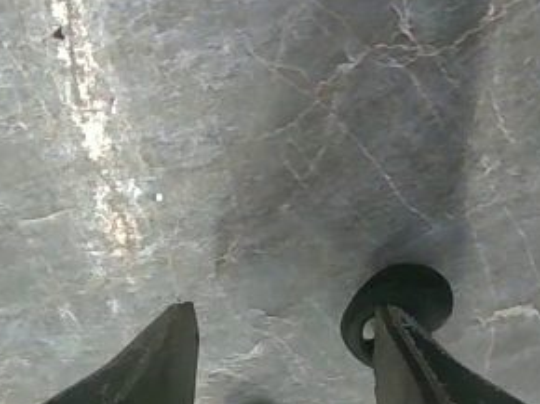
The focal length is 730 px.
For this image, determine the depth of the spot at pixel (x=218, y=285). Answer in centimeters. Somewhere near 16.6 cm.
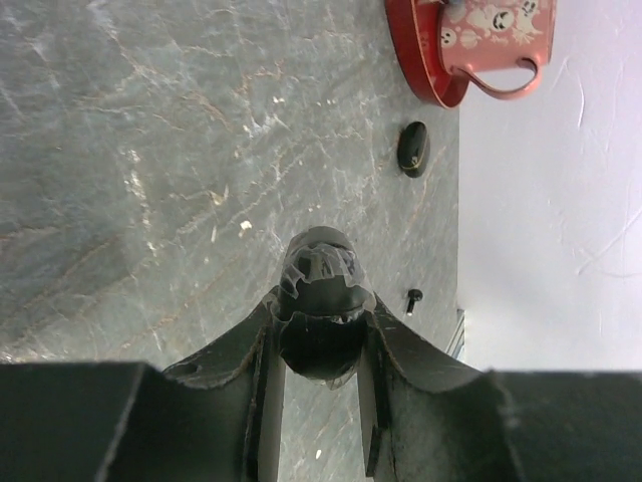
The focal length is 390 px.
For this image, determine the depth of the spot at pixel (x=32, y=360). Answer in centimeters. Somewhere near 13.0 cm.
